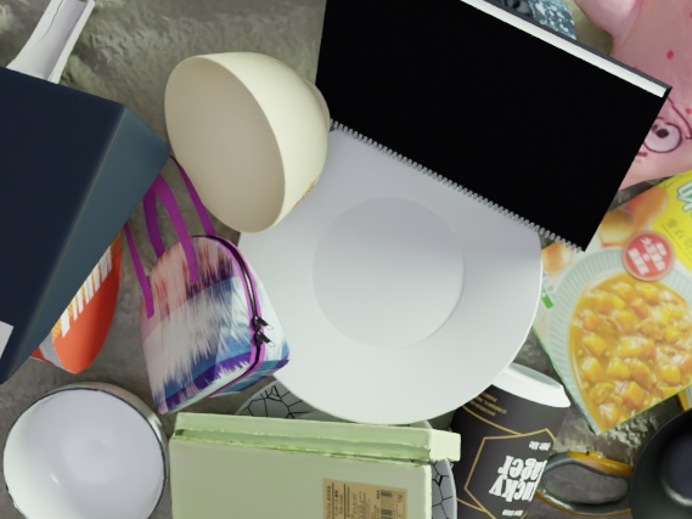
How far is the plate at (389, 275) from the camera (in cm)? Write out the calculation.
Endpoints: (241, 236), (503, 369)
Real span ≈ 20.0 cm
Span in pixels = sqrt((503 - 241)^2 + (369 - 236)^2) = 294 px
Focal length ≈ 1120 px
Distance from the camera = focal length * real span / span in pixels = 1120 * 20.0 / 294 = 76.2 cm
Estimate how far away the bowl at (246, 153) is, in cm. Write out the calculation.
Endpoints: (246, 52), (247, 234)
Real span ≈ 11.9 cm
Span in pixels = sqrt((247 - 246)^2 + (234 - 52)^2) = 182 px
Distance from the camera = focal length * real span / span in pixels = 1120 * 11.9 / 182 = 73.2 cm
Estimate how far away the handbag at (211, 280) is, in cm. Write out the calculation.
Endpoints: (157, 177), (227, 395)
Real span ≈ 15.3 cm
Span in pixels = sqrt((227 - 157)^2 + (395 - 177)^2) = 229 px
Distance from the camera = focal length * real span / span in pixels = 1120 * 15.3 / 229 = 74.8 cm
